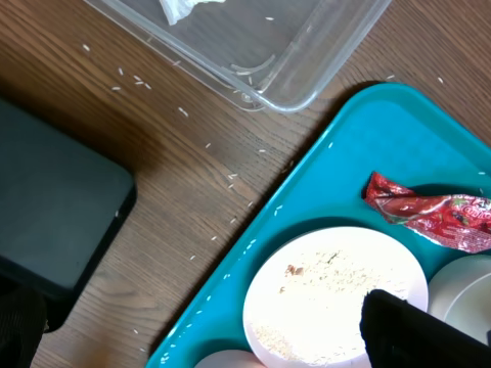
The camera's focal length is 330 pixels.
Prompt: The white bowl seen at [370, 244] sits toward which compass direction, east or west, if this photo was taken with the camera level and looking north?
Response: East

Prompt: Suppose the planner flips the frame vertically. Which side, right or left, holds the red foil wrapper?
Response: Right

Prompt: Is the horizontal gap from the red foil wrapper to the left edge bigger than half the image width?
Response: Yes

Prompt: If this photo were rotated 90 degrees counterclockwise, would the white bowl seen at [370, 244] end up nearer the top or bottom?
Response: Top

